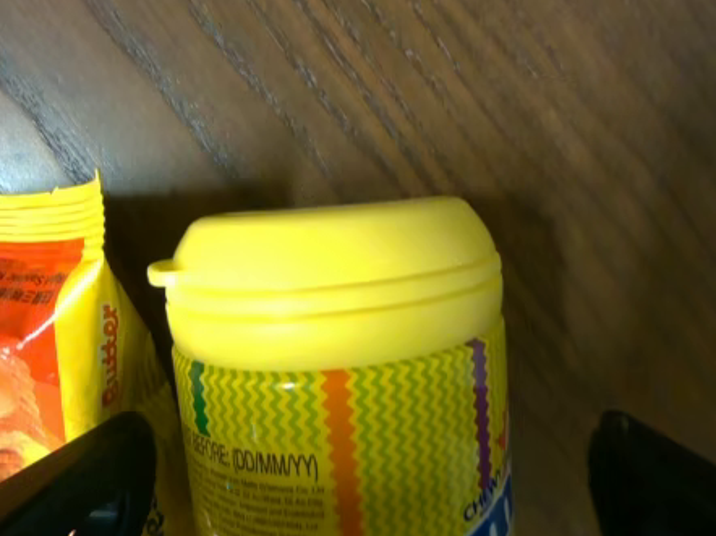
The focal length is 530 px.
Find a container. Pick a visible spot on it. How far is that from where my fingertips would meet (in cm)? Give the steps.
Where the fingertips would meet: pixel (363, 453), depth ~ 9.5 cm
Container: pixel (334, 318), depth ~ 6.8 cm
Ahead = object depth - fingertip depth = 6.8 - 9.5 = -2.7 cm
Right of the fingertips ~ -0.4 cm
Down from the fingertips ~ -2.7 cm
Straight-line distance = sqrt(ahead**2 + right**2 + down**2) = sqrt((-2.7)**2 + (-0.4)**2 + (-2.7)**2) = 3.8 cm
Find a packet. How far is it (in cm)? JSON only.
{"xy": [15, 358], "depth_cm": 7.9}
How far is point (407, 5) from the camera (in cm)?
11.8
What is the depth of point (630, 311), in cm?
13.0
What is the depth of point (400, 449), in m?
0.072
